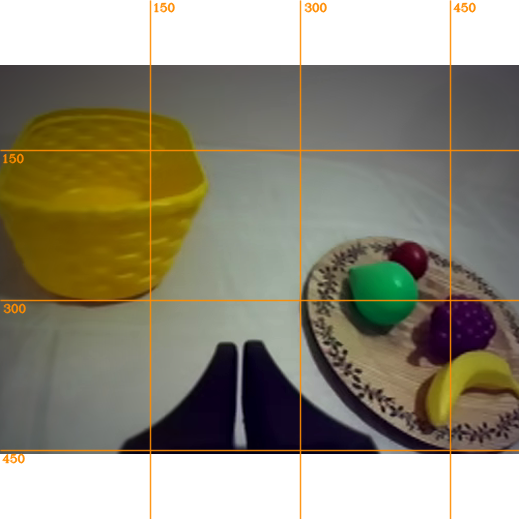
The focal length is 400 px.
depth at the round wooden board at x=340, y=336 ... 0.385 metres.
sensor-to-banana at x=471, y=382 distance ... 0.349 metres.
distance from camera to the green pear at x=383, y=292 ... 0.388 metres.
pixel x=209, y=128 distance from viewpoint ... 0.664 metres.
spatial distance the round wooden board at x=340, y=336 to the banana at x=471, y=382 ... 0.148 metres.
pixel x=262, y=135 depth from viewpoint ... 0.694 metres.
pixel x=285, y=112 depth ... 0.673 metres.
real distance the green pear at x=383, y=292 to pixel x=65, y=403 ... 0.308 metres.
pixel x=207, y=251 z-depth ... 0.456 metres.
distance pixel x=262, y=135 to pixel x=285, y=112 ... 0.060 metres.
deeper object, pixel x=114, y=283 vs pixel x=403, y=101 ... Pixel x=403, y=101.
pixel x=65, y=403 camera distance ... 0.269 metres.
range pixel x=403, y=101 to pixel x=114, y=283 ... 0.633 metres.
